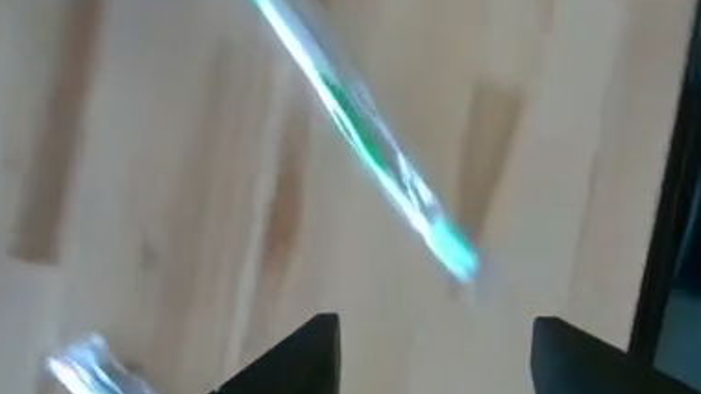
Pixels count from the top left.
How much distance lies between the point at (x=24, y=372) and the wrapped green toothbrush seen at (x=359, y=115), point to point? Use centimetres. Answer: About 19.5 cm
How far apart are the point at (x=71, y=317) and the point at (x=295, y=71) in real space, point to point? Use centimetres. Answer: About 15.4 cm
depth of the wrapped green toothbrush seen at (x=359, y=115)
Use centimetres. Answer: About 30.1 cm
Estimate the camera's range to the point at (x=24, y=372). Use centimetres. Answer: About 26.8 cm
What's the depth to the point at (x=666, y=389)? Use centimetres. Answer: About 7.1 cm
